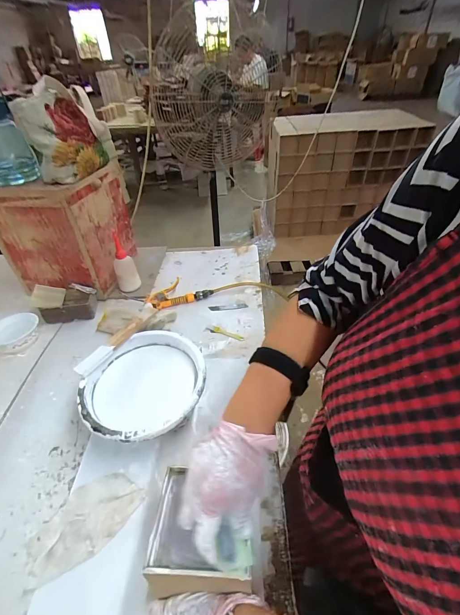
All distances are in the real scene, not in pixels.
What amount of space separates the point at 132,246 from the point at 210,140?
66.1 centimetres

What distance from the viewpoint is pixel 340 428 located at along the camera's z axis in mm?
253

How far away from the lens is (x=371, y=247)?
274 mm

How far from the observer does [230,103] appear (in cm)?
112.4

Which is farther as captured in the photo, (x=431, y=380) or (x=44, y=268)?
(x=44, y=268)

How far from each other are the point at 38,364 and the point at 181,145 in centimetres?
103.9

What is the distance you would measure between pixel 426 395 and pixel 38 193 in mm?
785

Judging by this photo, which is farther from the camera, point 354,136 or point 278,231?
point 278,231

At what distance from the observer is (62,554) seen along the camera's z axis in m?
0.408

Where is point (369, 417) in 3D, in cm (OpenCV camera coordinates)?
(10.6, 8.3, 22.5)

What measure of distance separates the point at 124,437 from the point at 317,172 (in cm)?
183.1

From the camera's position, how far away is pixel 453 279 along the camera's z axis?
0.635 ft

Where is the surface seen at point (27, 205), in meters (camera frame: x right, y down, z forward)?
(-0.469, -0.236, 0.680)

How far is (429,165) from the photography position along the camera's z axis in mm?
220

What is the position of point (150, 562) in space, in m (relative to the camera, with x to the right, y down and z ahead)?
(-0.086, 0.272, 0.315)

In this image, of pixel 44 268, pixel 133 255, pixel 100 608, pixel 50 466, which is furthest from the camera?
pixel 133 255

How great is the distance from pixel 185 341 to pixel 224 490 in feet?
1.123

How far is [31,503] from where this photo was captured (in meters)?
0.469

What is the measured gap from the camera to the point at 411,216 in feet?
0.764

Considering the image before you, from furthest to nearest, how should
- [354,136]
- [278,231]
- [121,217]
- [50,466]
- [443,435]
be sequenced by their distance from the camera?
1. [278,231]
2. [354,136]
3. [121,217]
4. [50,466]
5. [443,435]

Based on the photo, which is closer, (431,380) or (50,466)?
(431,380)

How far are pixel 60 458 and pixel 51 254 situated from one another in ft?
1.638

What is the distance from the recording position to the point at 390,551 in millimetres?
199
